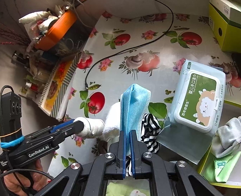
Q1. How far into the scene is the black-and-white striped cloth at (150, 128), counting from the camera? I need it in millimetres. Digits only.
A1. 181

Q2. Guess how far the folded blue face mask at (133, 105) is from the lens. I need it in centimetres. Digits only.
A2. 12.0

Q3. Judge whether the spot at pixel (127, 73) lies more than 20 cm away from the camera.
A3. yes

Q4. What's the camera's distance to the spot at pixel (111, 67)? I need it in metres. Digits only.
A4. 0.340

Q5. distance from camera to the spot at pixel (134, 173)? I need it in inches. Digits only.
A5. 2.5

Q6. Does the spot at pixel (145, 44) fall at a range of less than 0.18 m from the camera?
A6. no

